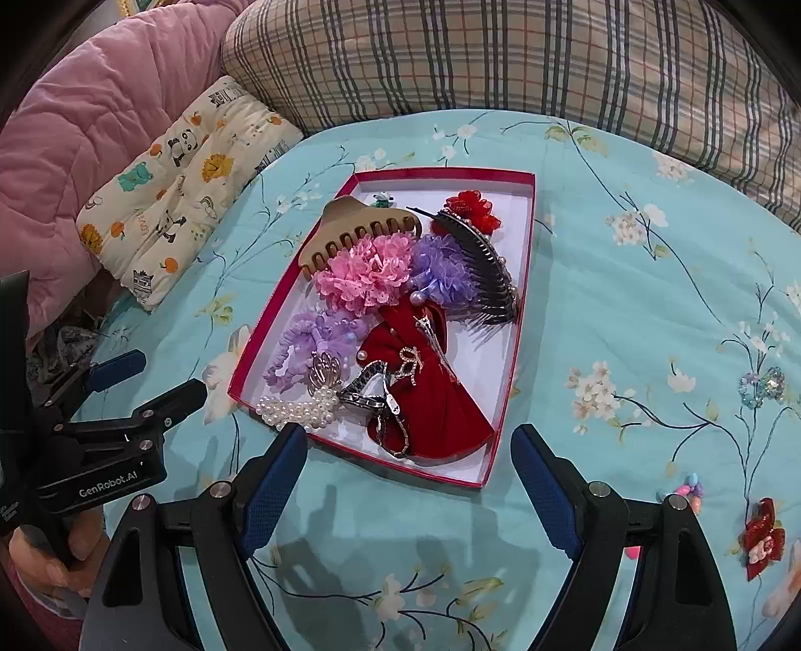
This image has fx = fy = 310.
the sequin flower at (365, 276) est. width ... 0.077 m
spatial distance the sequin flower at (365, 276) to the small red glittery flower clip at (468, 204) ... 0.119 m
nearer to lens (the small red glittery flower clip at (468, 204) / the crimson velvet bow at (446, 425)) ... the crimson velvet bow
